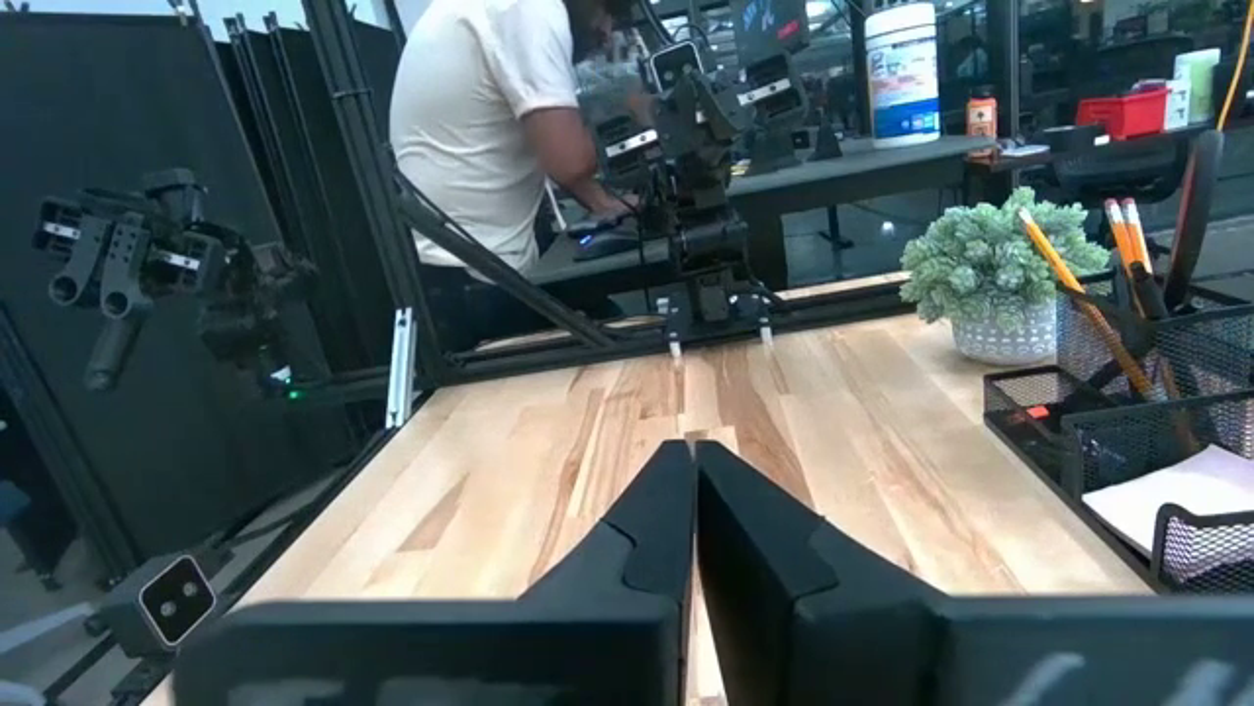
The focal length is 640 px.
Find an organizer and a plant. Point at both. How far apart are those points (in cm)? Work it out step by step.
Organizer: pixel (1094, 442), depth ≈ 35.2 cm
Plant: pixel (982, 275), depth ≈ 50.3 cm
Offset in the image plane ≈ 11.3 cm
Depth offset = 50.3 − 35.2 = 15.1 cm
Distance = √(offset in the image plane² + depth offset²) = √(11.3² + 15.1²) = 18.9 cm
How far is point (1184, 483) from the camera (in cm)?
33.4
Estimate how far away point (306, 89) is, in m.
2.493
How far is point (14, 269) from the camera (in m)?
1.669
